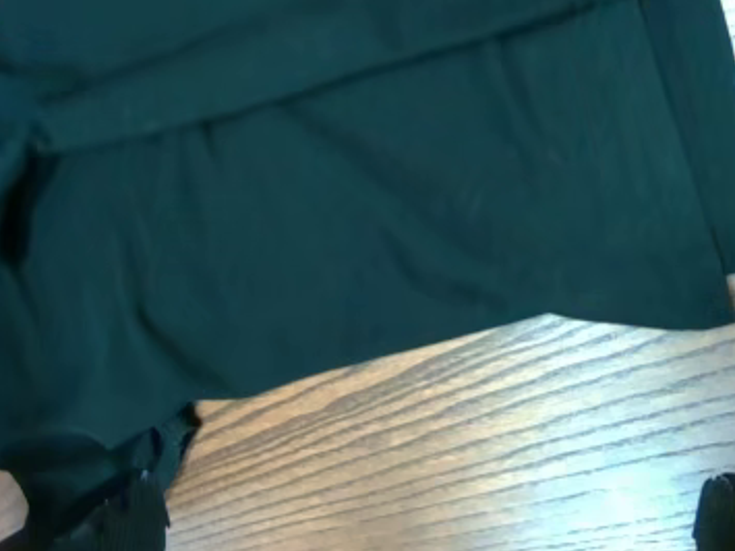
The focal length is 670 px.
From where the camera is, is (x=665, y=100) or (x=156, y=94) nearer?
(x=665, y=100)

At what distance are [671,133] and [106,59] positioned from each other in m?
0.30

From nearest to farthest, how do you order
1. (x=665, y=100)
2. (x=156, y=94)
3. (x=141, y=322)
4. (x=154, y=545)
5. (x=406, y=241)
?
(x=154, y=545) < (x=665, y=100) < (x=406, y=241) < (x=156, y=94) < (x=141, y=322)

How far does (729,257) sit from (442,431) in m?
0.16

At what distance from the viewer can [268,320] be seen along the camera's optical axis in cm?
37.4

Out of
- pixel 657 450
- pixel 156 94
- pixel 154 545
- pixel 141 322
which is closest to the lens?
pixel 154 545

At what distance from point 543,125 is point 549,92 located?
0.01m

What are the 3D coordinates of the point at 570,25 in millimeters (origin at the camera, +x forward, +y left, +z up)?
(280, -87, 107)

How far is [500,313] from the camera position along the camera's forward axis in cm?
31.1

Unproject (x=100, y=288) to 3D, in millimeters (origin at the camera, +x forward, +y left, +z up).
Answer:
(431, 164, -8)

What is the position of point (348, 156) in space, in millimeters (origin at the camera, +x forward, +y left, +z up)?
(339, 8, 60)

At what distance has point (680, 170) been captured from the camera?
0.27 m

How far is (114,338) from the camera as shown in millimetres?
426

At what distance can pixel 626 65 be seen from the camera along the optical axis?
0.27 m

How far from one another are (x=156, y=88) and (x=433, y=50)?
0.16 metres

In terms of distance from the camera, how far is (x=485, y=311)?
1.030 ft

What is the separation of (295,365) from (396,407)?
0.06 m

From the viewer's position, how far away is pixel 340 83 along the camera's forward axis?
0.34m

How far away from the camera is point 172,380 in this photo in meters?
0.41

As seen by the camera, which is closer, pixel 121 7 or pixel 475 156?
pixel 475 156

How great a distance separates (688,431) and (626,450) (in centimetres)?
2.9

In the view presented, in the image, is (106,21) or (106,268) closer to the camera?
(106,21)

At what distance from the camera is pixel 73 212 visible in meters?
0.44
